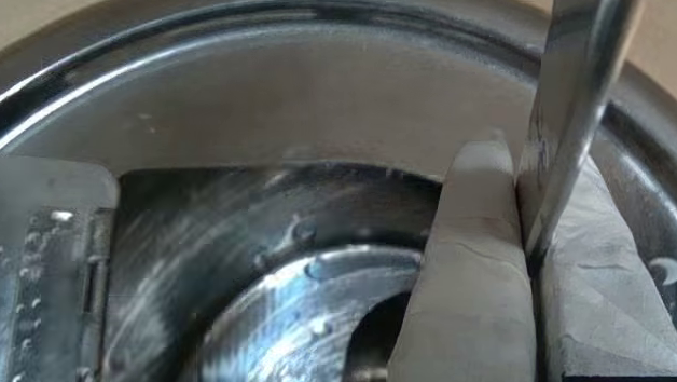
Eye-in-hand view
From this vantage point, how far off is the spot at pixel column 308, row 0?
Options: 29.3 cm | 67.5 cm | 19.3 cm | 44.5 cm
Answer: 19.3 cm
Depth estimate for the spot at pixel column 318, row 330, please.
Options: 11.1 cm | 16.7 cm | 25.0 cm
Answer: 16.7 cm
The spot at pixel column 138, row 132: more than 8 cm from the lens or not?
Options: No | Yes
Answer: Yes
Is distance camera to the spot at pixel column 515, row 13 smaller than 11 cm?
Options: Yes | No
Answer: No
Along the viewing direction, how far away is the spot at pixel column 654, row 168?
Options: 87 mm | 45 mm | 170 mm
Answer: 170 mm
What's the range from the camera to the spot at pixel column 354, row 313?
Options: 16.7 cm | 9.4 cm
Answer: 16.7 cm
